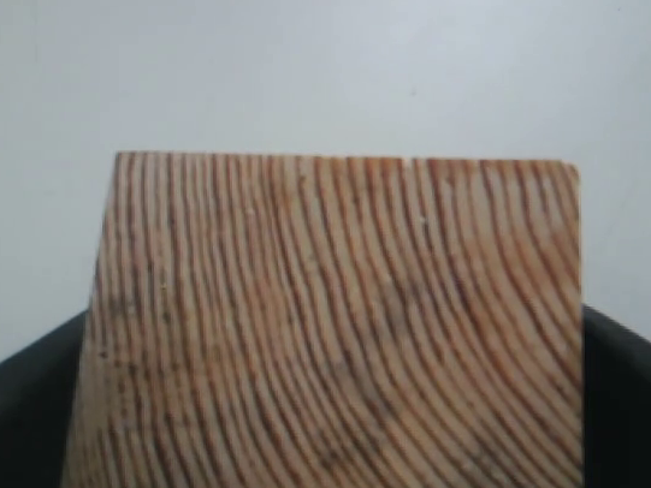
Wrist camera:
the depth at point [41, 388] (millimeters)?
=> Looks like 78 mm.
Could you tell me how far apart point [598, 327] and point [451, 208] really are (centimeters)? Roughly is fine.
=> I'd say 3 cm.
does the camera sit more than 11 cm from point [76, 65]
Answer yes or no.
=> yes
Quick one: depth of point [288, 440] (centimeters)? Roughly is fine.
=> Close to 7 cm.
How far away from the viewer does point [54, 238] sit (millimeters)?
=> 195 mm.
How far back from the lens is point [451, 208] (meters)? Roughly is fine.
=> It's about 0.08 m away.
